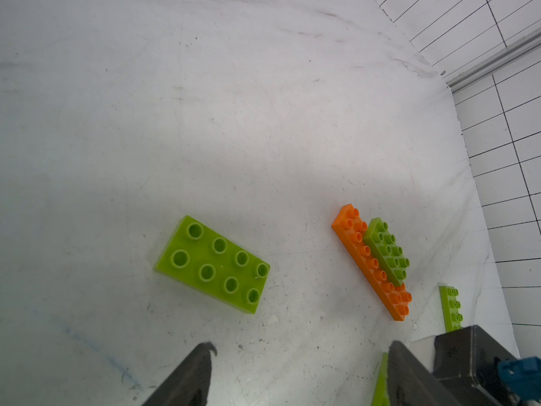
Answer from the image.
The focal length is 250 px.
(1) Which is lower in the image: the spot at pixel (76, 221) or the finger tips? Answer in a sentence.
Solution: In the image, the finger tips appear lower than the spot at pixel (76, 221).
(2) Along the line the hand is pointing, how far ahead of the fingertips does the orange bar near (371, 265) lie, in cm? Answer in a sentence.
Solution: The orange bar near (371, 265) lies ahead of the gripper tips, along the gripper axis, by 13 cm.
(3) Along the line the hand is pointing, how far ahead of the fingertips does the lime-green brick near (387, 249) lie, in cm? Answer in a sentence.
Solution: The lime-green brick near (387, 249) lies ahead of the gripper tips, along the gripper axis, by 14 cm.
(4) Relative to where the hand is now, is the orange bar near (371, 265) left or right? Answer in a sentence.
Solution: Relative to my fingers, the orange bar near (371, 265) is on my right.
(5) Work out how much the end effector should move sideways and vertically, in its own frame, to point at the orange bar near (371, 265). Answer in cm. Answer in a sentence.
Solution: To center the orange bar near (371, 265) on the tool axis, the gripper moves 8 cm to the right and 7 cm down.
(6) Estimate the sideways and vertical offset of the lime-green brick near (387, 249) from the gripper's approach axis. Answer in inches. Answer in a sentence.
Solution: The alignment correction needed for the lime-green brick near (387, 249) in the gripper's own frame is 4 in to the right and 2 in down.
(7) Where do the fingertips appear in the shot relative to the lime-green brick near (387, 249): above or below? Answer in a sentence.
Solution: The fingertips appear below the lime-green brick near (387, 249) in the shot.
